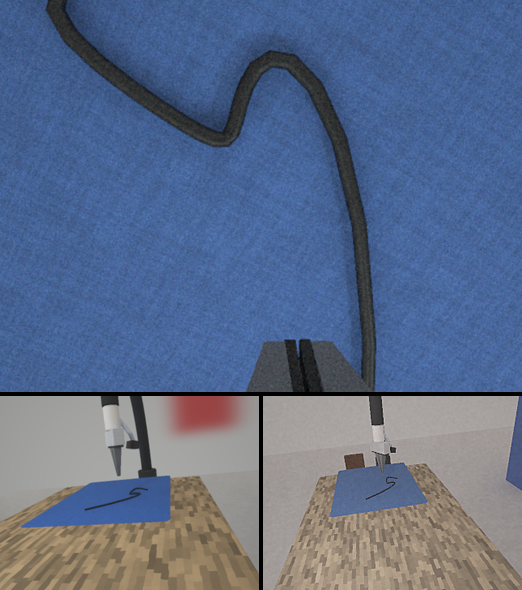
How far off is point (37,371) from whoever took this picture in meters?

0.168 m

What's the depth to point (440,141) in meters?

0.147 m

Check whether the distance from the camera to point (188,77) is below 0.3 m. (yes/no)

yes

